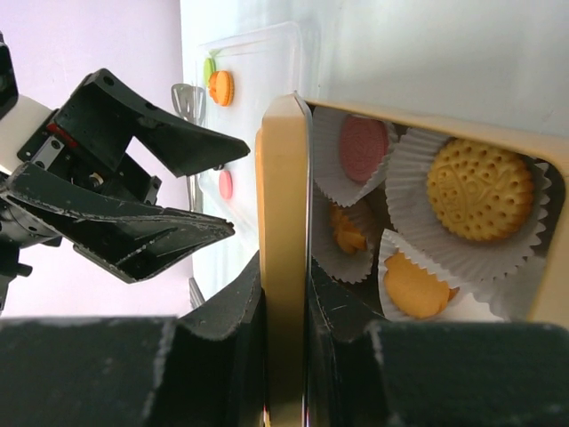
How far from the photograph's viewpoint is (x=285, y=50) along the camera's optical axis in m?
0.331

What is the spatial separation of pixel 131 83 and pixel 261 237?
82.2 centimetres

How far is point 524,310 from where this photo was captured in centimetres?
12.3

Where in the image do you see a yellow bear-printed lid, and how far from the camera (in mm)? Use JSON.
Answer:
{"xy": [284, 178], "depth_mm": 86}

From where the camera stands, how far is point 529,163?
0.141 meters

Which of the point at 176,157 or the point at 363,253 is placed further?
the point at 176,157

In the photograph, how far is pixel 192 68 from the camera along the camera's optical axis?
2.223 feet

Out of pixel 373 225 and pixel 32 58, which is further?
pixel 32 58

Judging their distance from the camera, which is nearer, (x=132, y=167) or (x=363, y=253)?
(x=363, y=253)

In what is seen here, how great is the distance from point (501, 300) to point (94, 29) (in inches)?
34.06

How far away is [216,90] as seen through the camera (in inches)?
19.71

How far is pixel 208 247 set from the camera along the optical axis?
712mm

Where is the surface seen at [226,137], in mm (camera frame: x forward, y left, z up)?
(271, 49, 61)

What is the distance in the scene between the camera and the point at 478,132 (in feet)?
0.410

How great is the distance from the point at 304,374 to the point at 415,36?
185 mm

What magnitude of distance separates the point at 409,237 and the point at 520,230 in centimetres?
4.9

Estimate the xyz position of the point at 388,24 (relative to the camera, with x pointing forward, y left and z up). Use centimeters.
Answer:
(21.0, -6.1, 11.6)

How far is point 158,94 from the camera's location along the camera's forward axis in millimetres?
806
